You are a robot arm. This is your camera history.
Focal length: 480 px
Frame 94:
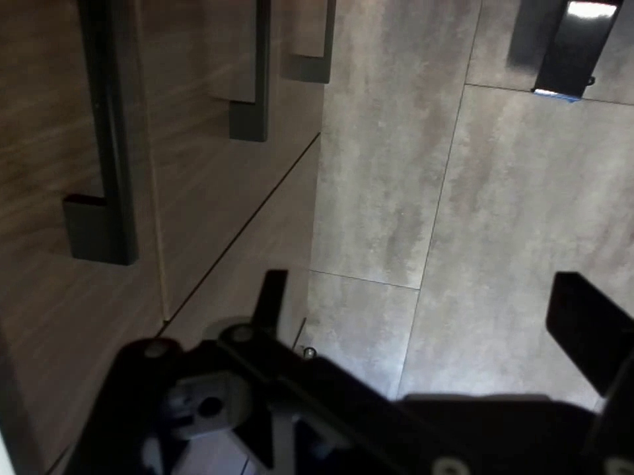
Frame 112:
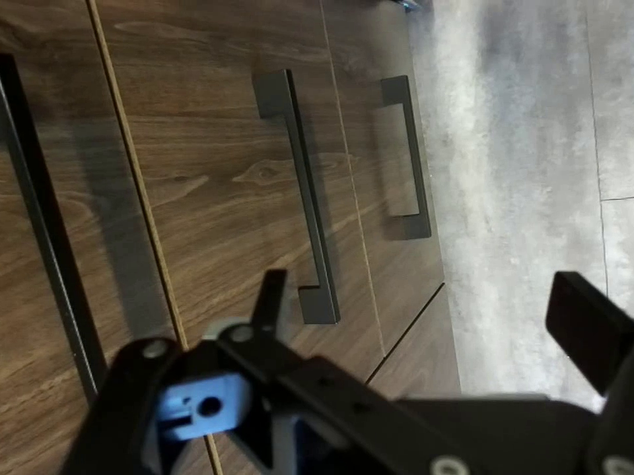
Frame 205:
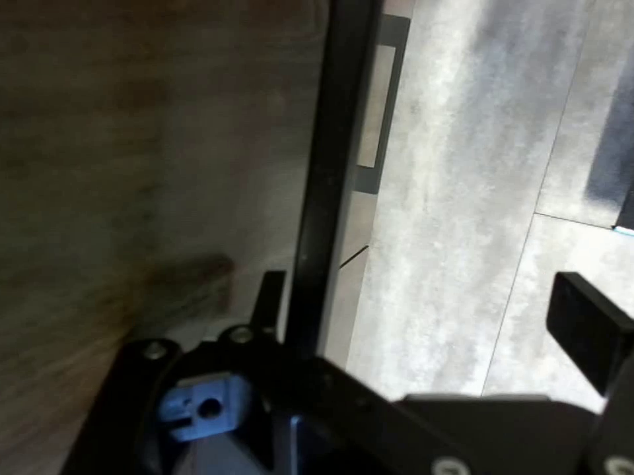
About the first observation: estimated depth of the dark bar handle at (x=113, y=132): 224mm.
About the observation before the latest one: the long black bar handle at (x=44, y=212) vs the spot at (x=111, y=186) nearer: The long black bar handle at (x=44, y=212).
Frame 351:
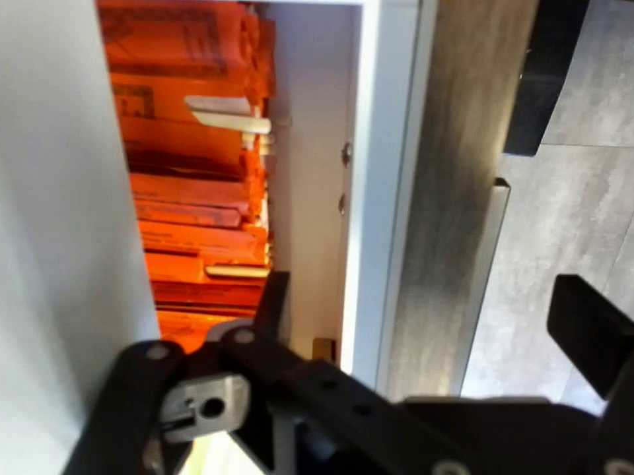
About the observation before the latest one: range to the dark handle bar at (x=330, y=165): 100mm.
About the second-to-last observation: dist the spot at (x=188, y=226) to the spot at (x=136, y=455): 54mm.
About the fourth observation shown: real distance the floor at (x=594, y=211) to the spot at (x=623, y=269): 183mm.
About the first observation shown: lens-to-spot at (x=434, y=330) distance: 1134mm.
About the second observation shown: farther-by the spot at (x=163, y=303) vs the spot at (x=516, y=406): 211mm.
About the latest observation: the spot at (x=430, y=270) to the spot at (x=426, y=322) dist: 17mm.
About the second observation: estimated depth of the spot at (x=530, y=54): 759mm.
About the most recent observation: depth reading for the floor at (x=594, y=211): 1003mm.
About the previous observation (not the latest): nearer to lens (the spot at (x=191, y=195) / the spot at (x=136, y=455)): The spot at (x=136, y=455).
